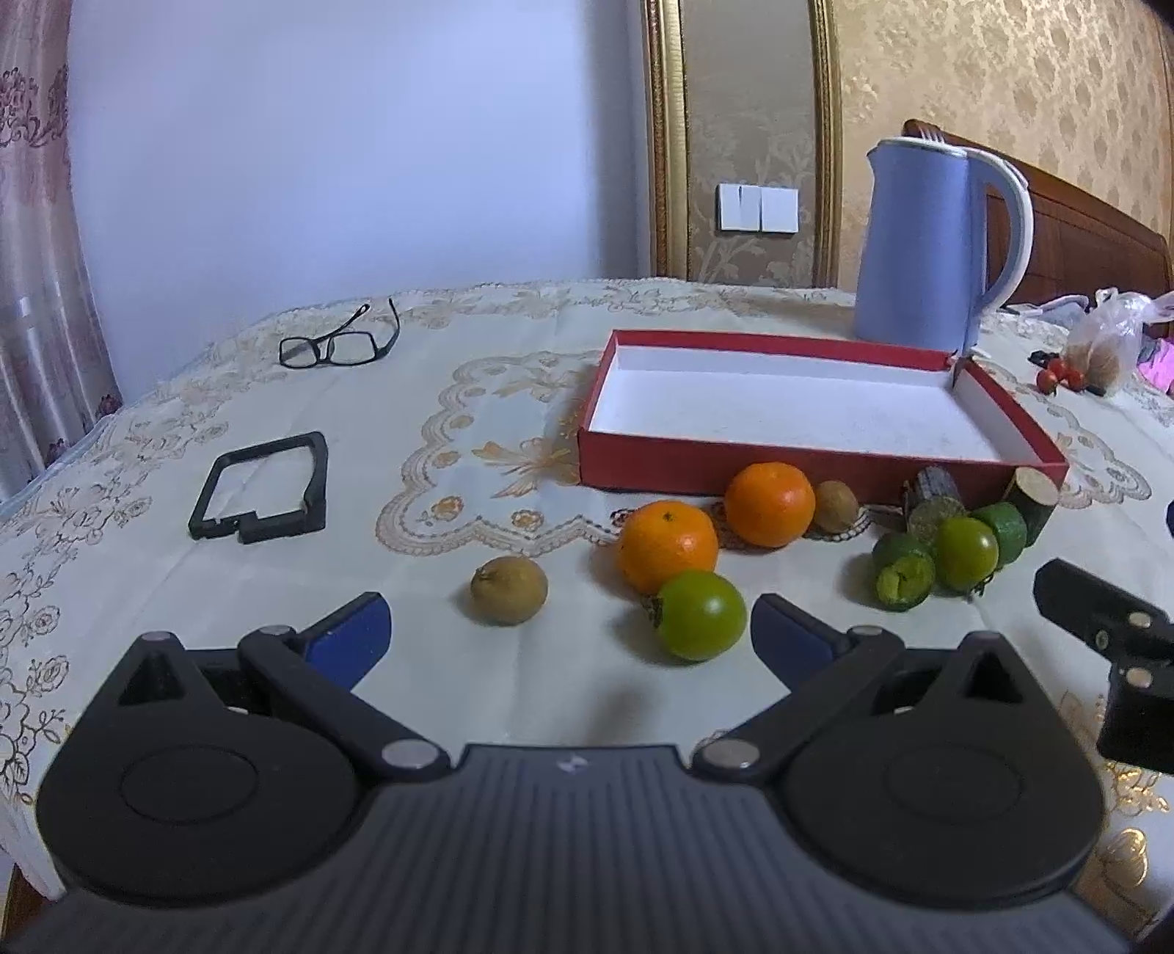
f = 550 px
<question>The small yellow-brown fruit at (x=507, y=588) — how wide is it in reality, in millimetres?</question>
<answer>31 mm</answer>
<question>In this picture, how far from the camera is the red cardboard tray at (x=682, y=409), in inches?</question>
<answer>14.8 in</answer>
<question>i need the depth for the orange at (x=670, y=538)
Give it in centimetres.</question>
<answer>21.4 cm</answer>
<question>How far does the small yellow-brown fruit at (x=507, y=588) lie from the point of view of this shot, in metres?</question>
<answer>0.207 m</answer>
